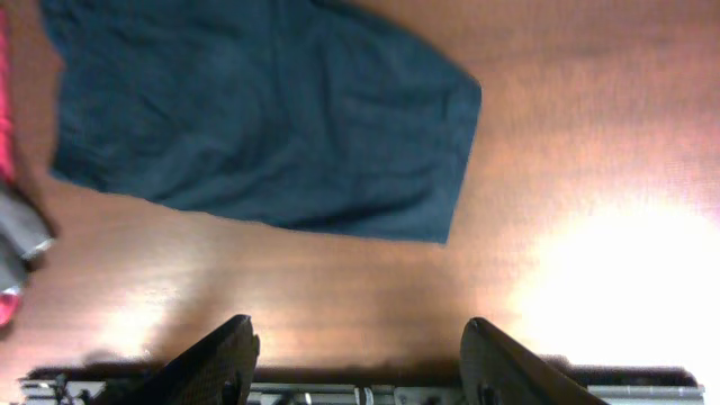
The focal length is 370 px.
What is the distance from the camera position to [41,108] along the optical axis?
473 mm

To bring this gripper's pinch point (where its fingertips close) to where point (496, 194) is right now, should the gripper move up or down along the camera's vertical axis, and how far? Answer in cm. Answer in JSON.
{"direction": "up", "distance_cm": 4.2}

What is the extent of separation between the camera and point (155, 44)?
419 millimetres

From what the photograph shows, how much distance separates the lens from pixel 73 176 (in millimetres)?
454

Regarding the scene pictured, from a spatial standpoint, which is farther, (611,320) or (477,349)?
(611,320)

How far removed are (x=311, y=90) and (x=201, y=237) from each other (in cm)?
23.0

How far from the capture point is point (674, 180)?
13.01 inches

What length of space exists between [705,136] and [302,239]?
0.399m

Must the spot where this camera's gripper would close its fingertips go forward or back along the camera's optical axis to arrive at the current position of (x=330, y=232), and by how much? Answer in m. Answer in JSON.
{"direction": "forward", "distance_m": 0.306}

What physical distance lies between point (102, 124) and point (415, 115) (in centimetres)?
38.8

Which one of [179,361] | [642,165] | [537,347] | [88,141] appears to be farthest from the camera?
[88,141]

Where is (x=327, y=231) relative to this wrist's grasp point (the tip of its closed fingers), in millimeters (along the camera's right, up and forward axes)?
(-31, 2, 306)

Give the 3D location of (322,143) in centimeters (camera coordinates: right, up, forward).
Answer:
(-3.7, 6.2, 39.4)

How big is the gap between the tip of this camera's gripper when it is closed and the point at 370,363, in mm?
382

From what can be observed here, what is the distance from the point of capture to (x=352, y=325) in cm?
43.5

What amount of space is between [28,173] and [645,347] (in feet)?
2.553

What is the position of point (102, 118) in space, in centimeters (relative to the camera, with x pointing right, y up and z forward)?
(-31.8, 10.3, 45.3)

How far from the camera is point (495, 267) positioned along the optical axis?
0.383 meters

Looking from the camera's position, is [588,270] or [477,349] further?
[588,270]

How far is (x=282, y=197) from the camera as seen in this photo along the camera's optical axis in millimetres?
411

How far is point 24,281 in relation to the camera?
0.517 m

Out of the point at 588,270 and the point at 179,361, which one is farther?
the point at 588,270

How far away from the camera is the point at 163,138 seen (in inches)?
17.15

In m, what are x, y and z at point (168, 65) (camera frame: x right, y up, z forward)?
(-0.219, 0.157, 0.421)

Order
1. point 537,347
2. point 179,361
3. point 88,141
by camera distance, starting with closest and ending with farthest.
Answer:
1. point 179,361
2. point 537,347
3. point 88,141

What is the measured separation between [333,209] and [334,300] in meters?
0.114
